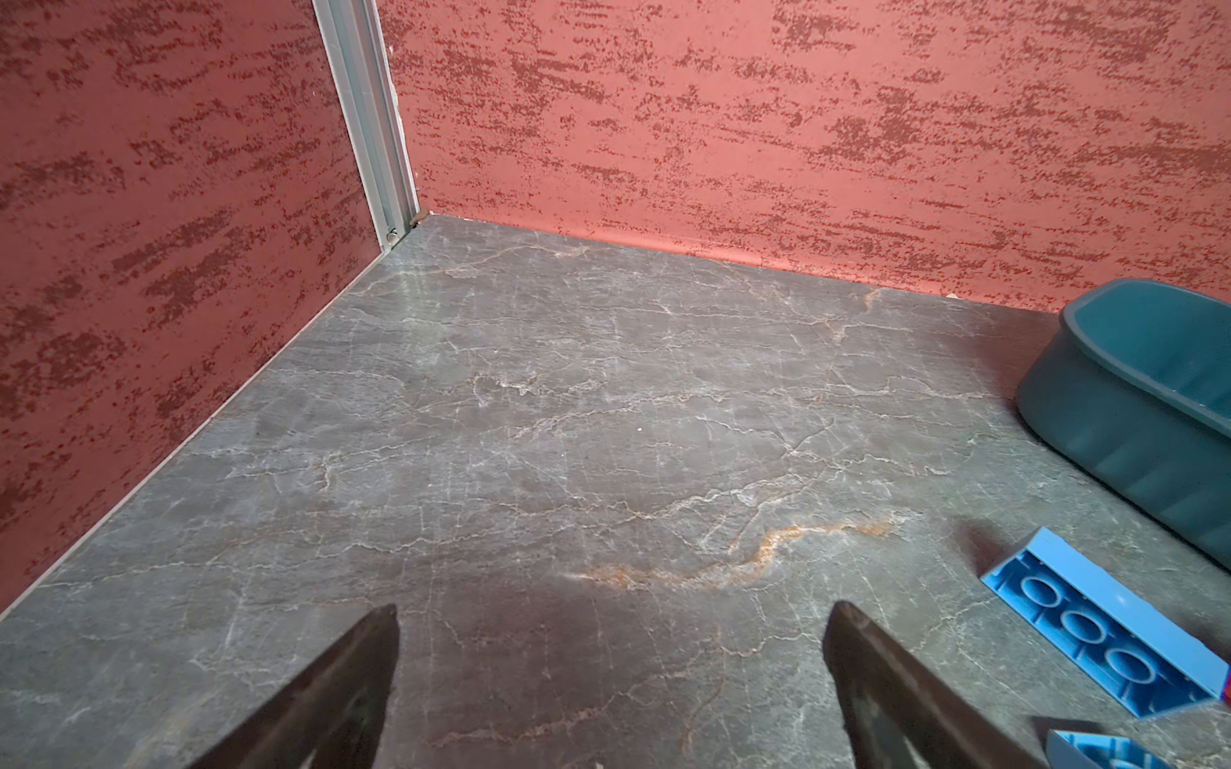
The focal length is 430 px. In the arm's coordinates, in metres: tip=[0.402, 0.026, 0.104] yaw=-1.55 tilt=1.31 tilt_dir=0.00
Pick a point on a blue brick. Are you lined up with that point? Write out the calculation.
Blue brick: pixel (1098, 639)
Going straight down, the gripper lands at: (586, 741)
Gap right in the image ~ 0.212 m
Gap up in the image ~ 0.030 m
Image right, in the arm's axes = (cos(yaw), sin(yaw)) = (cos(-1.55), sin(-1.55)) = (0.021, -1.000)
Image up, in the arm's axes = (-sin(yaw), cos(yaw)) = (1.000, 0.021)
Move = gap right * image right + gap up * image up = 0.212 * (0.021, -1.000) + 0.030 * (1.000, 0.021) = (0.034, -0.211) m
Target = tip + move = (0.402, 0.026) + (0.034, -0.211) = (0.436, -0.185) m
Length of the move = sqrt(0.034**2 + (-0.211)**2) = 0.214 m
Lined up (within 0.02 m)? 0.214 >= 0.02, so no
